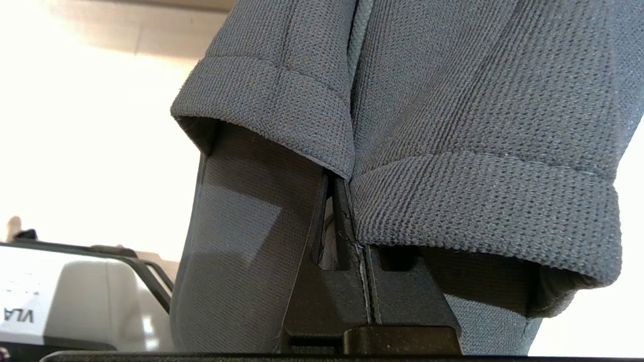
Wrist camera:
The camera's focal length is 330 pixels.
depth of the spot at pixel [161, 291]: 371 millimetres
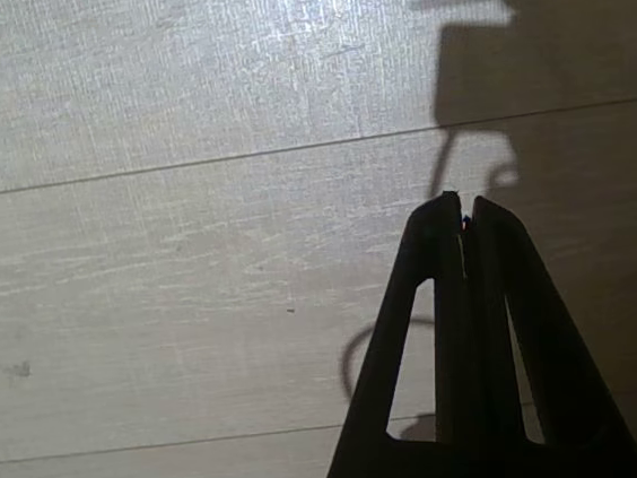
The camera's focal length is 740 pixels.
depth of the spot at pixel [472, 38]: 405 millimetres
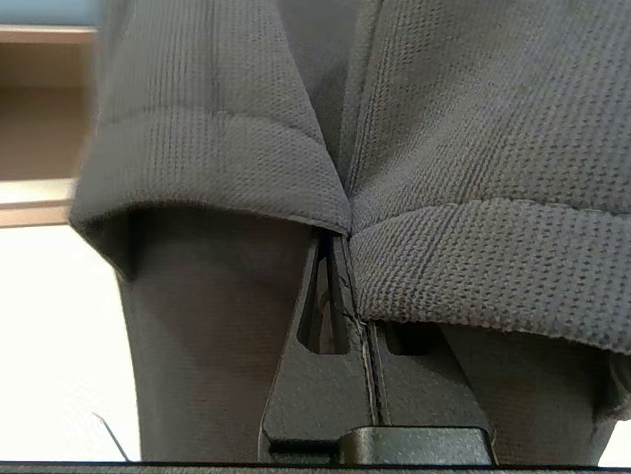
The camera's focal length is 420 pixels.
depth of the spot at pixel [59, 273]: 862 millimetres
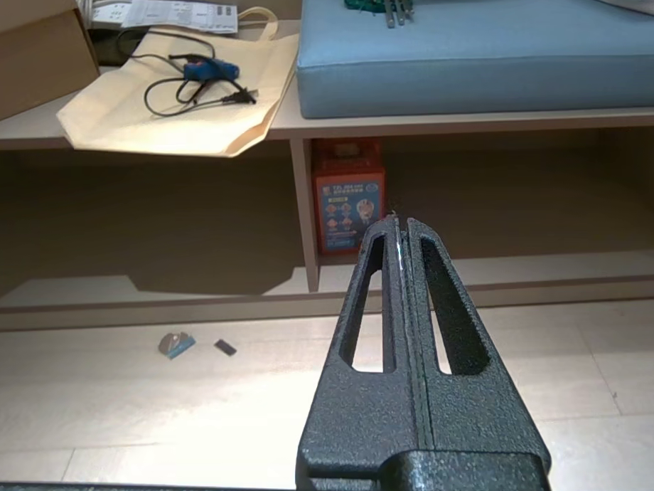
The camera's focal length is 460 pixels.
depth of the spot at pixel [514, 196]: 1071 millimetres
